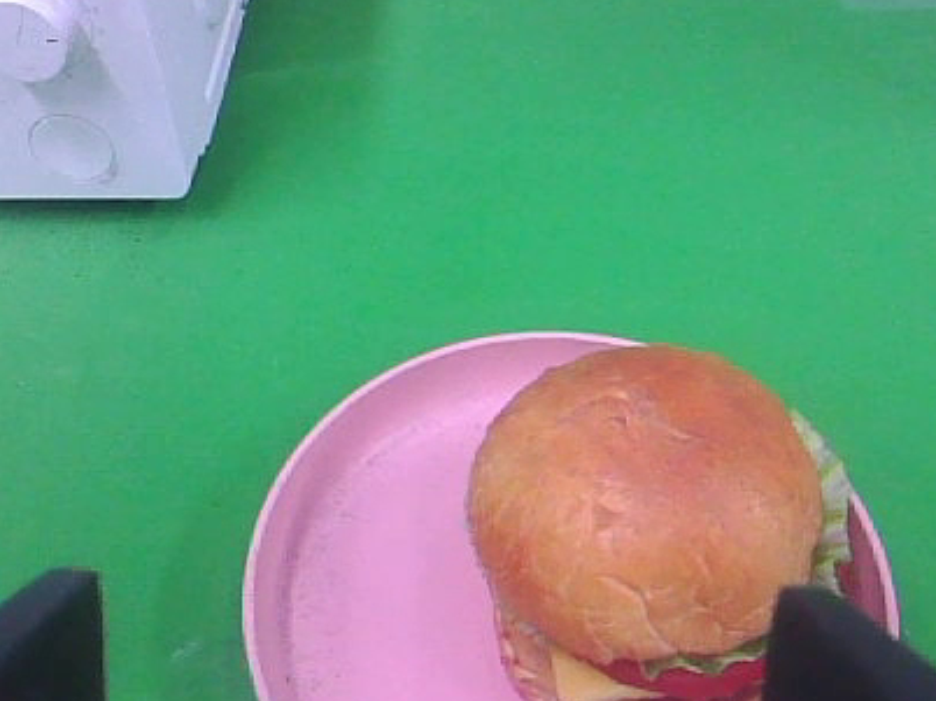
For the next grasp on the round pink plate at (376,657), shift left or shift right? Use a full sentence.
The round pink plate at (376,657) lies to the gripper's left.
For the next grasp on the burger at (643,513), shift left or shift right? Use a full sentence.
The burger at (643,513) lies to the gripper's right.
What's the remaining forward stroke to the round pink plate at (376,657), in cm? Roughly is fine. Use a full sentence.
The axial distance from the jaws to the round pink plate at (376,657) is 22 cm.
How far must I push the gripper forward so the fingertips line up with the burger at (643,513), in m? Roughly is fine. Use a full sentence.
The approach depth from the fingertips to the burger at (643,513) is about 0.17 m.
